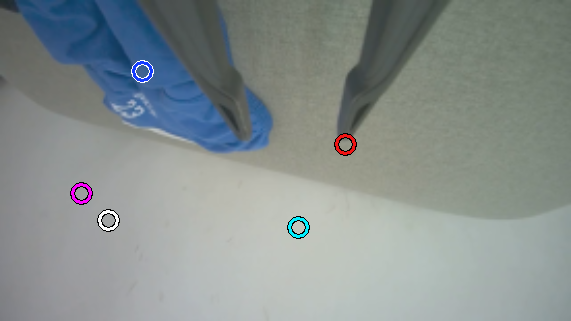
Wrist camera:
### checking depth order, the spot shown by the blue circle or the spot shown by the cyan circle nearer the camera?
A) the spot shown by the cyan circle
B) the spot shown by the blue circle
B) the spot shown by the blue circle

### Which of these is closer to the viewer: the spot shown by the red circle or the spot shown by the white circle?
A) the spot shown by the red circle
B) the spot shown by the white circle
A) the spot shown by the red circle

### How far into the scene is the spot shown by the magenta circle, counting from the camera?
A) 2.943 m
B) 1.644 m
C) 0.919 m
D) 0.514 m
D) 0.514 m

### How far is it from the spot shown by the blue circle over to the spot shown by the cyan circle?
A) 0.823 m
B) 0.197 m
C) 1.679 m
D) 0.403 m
D) 0.403 m

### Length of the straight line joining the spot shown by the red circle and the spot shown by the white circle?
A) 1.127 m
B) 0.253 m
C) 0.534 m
C) 0.534 m

